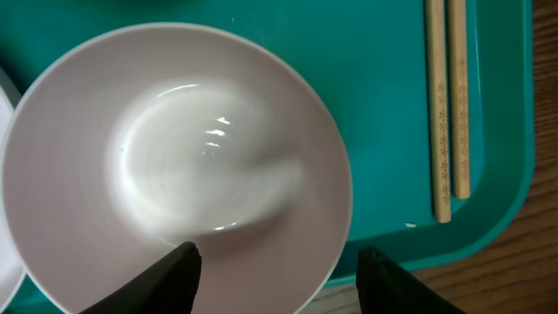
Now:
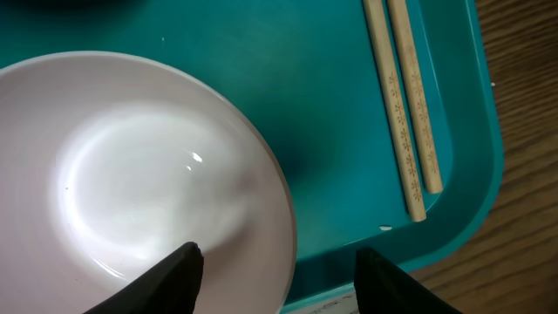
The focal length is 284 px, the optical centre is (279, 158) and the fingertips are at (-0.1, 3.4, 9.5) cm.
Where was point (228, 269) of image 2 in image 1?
[263, 243]
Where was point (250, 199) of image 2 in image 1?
[293, 176]
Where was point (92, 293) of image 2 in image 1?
[137, 254]
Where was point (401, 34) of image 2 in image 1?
[456, 47]
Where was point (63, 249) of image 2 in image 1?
[112, 207]
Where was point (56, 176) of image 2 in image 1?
[113, 138]
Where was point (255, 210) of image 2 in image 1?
[296, 190]
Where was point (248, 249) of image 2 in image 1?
[285, 227]
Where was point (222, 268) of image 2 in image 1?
[257, 244]
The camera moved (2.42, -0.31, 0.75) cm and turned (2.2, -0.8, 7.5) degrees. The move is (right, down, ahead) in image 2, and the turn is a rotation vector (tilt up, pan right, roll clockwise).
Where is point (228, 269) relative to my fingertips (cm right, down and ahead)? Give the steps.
Match in image 1: (263, 243)
Lens distortion: small
With the camera's turn undone = (263, 243) rotated by (-2.2, 0.8, -7.5) degrees = (279, 256)
Disparity in x = 279 − 228 = 51 px
Pixels from centre = 279 − 279 = 0 px
Depth = (focal length × move right − pixels from centre × move ahead) / disparity = (284 × 2.42 − 0 × 0.75) / 51 = (687.28 − 0) / 51 = 687.28 / 51 = 13.5 cm
Right of the camera = (x − centre x) × depth / focal length = (228 − 279) × 13.5 / 284 = -2.4 cm
Down from the camera = (y − centre y) × depth / focal length = (269 − 158) × 13.5 / 284 = 5.3 cm
Offset = (right, down, depth) − fingertips = (-2.4, 5.3, 13.5) − (-0.1, 3.4, 9.5) = (-2.3, 1.9, 4.0) cm
Between the fingers? no
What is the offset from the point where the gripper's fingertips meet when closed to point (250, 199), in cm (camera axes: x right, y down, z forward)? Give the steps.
Match in image 1: (293, 176)
Lens distortion: small
With the camera's turn undone = (293, 176) rotated by (-2.2, 0.8, -7.5) degrees = (300, 185)
Disparity in x = 300 − 250 = 50 px
Pixels from centre = 300 − 279 = 21 px
Depth = (focal length × move right − pixels from centre × move ahead) / disparity = (284 × 2.42 − 21 × 0.75) / 50 = (687.28 − 15.75) / 50 = 671.53 / 50 = 13.4 cm
Right of the camera = (x − centre x) × depth / focal length = (250 − 279) × 13.4 / 284 = -1.4 cm
Down from the camera = (y − centre y) × depth / focal length = (199 − 158) × 13.4 / 284 = 1.9 cm
Offset = (right, down, depth) − fingertips = (-1.4, 1.9, 13.4) − (-0.1, 3.4, 9.5) = (-1.3, -1.5, 3.9) cm
Between the fingers? no
